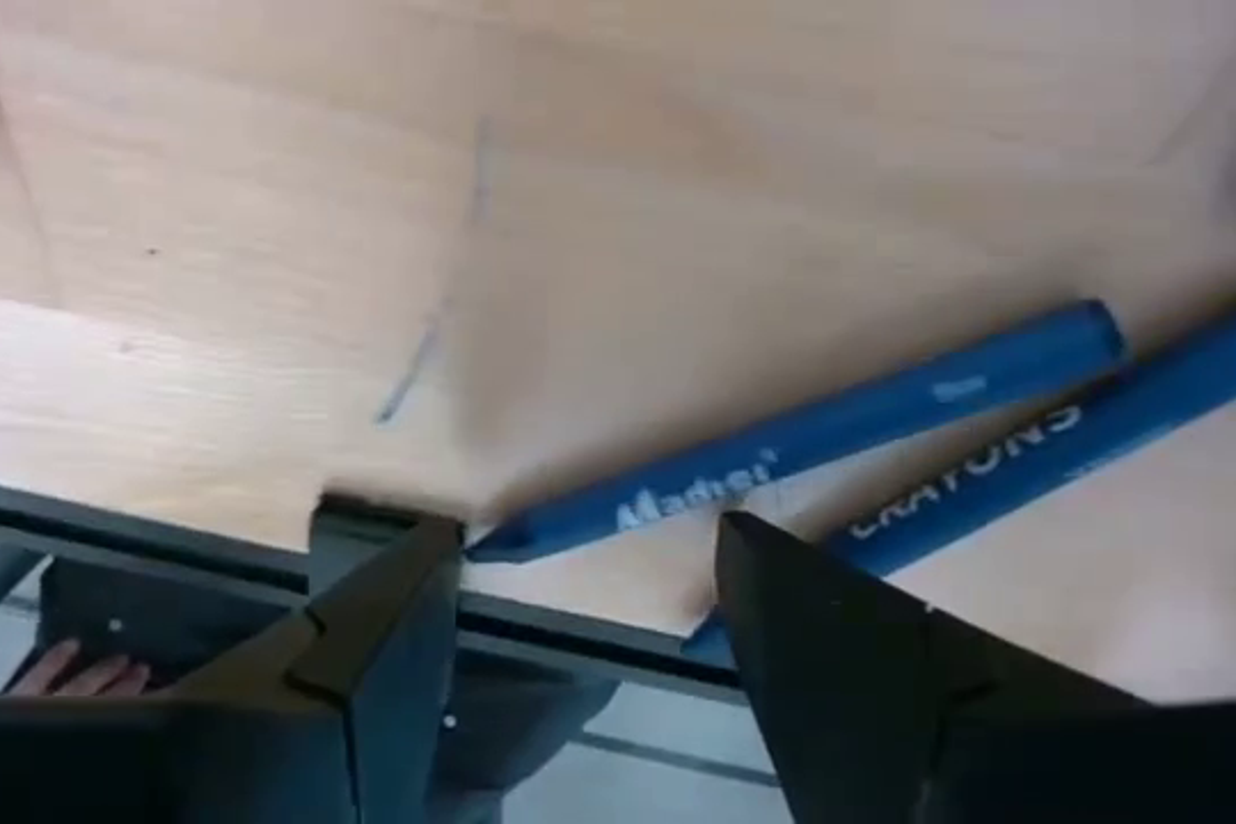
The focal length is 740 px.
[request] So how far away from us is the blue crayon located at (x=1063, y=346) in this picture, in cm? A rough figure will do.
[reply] It's roughly 8 centimetres from the lens.
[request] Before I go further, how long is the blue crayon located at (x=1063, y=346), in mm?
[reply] I make the blue crayon located at (x=1063, y=346) about 83 millimetres.
